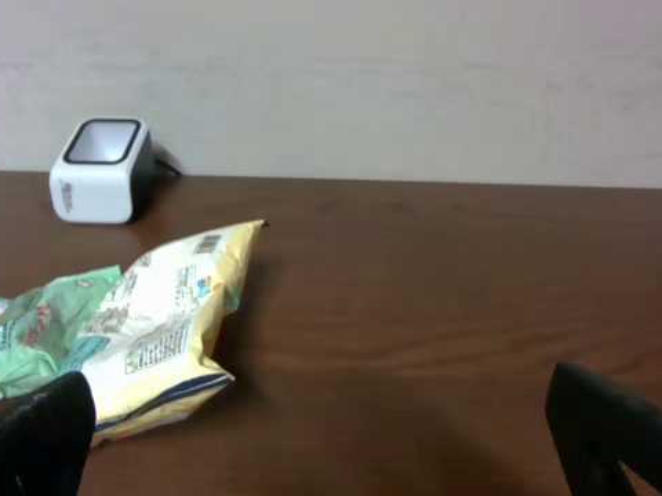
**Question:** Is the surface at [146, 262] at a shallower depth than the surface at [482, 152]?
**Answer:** Yes

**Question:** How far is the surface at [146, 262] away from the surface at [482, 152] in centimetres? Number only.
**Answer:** 44.6

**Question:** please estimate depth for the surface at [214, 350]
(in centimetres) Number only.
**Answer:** 33.1

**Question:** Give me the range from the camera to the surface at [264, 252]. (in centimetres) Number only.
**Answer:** 44.7

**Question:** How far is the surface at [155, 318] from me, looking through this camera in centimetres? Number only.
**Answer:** 30.7

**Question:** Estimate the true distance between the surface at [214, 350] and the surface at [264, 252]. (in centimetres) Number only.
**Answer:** 13.8

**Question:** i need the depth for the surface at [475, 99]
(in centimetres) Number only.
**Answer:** 56.2

